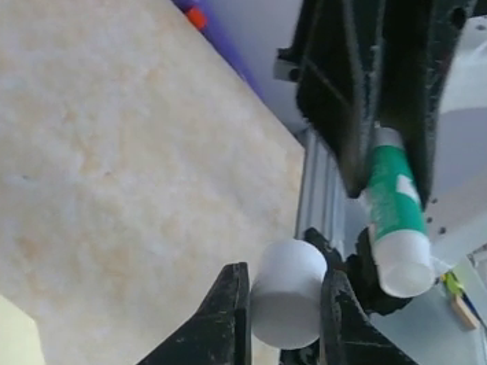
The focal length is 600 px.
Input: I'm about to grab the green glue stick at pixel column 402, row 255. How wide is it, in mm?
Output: 18 mm
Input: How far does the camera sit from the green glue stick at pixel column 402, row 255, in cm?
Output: 19 cm
